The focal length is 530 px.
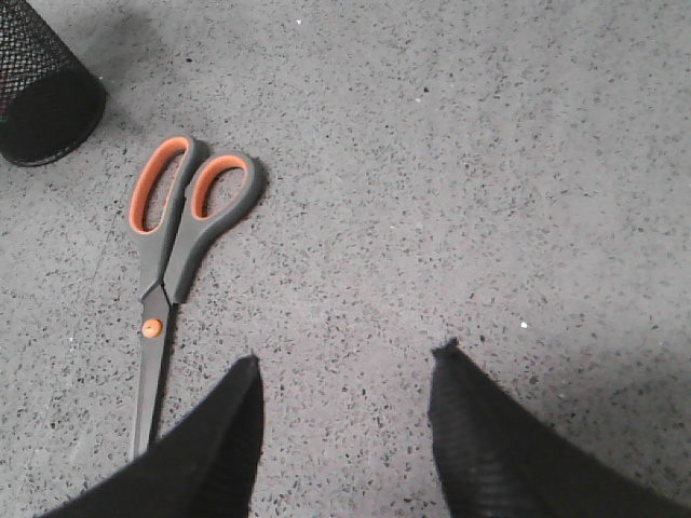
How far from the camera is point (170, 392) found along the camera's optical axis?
26.3 cm

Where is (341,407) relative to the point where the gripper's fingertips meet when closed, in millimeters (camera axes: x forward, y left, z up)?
(125, 4, -41)

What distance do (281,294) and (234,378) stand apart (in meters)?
0.175

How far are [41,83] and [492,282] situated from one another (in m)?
0.297

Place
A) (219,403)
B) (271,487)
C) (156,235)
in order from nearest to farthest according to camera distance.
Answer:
1. (219,403)
2. (271,487)
3. (156,235)

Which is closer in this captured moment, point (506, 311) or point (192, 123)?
point (506, 311)

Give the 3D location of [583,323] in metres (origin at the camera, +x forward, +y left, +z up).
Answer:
(0.235, -0.103, -0.033)

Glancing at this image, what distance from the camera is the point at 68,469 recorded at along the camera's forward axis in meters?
0.257

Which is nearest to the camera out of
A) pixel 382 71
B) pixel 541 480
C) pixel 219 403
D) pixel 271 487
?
pixel 541 480

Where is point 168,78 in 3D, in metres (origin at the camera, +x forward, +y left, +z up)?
(0.368, 0.125, 0.117)

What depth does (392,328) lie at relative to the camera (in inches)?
9.95

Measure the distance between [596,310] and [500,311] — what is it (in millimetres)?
41

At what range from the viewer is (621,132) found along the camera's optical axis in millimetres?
273

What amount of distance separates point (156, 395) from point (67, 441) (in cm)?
5.1

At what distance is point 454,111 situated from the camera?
11.90 inches

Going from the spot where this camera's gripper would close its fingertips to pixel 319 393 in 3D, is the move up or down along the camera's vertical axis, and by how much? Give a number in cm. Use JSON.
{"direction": "down", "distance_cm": 3.6}

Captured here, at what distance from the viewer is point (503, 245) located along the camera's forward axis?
0.259m

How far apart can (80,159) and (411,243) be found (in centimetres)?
23.0

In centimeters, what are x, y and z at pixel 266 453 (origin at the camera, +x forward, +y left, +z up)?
(24.0, 3.8, -9.3)

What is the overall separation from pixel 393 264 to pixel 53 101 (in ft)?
0.808

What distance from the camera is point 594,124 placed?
0.278 metres

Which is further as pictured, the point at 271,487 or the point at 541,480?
the point at 271,487

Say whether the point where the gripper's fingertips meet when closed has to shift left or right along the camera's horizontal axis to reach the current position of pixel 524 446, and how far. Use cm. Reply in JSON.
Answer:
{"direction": "right", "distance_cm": 2.4}

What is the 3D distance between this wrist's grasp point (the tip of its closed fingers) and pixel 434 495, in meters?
0.127

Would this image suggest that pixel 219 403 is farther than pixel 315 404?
No

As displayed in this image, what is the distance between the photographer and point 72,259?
313 mm

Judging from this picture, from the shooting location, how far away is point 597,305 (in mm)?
237
